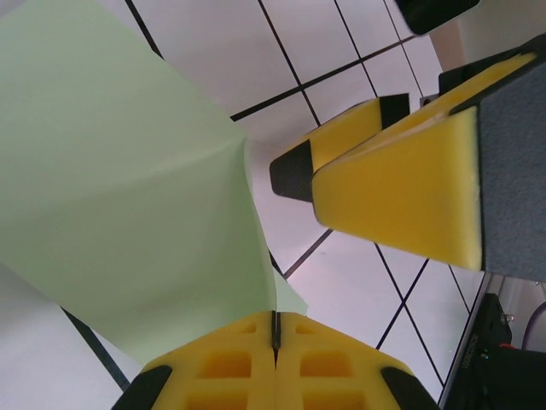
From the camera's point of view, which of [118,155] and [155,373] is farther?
[118,155]

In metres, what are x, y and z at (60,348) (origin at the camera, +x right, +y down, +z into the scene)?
(-0.083, 0.056, 0.132)

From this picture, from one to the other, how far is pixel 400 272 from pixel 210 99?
217mm

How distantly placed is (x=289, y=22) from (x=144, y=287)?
0.711 ft

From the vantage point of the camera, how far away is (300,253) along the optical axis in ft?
0.73

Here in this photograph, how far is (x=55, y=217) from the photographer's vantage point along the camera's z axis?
13.8 cm

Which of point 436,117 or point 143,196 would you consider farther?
point 143,196

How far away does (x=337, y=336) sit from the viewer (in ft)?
0.25

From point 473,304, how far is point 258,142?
333 millimetres

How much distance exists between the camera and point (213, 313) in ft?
0.58

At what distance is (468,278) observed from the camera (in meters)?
0.39

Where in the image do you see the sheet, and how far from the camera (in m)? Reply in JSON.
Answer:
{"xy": [127, 188], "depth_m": 0.159}

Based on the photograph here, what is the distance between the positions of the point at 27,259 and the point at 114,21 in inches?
4.75

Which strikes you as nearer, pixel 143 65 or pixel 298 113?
pixel 143 65

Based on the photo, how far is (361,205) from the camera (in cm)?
8.4

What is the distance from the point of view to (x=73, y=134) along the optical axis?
0.15 m

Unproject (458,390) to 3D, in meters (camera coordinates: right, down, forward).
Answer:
(0.178, 0.175, 0.318)

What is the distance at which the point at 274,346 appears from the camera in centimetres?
7.1
